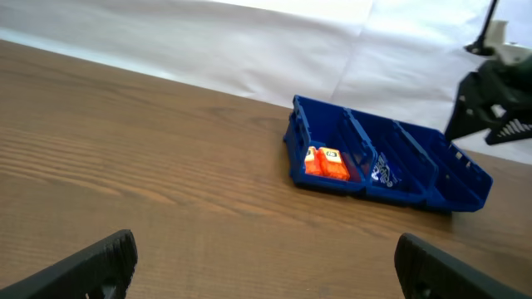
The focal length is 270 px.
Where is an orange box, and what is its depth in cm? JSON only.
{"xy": [329, 157], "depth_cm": 41.7}
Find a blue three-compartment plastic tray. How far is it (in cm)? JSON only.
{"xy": [445, 183], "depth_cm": 46.7}
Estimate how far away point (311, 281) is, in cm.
27.4
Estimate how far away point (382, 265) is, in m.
0.315
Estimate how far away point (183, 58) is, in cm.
57.5
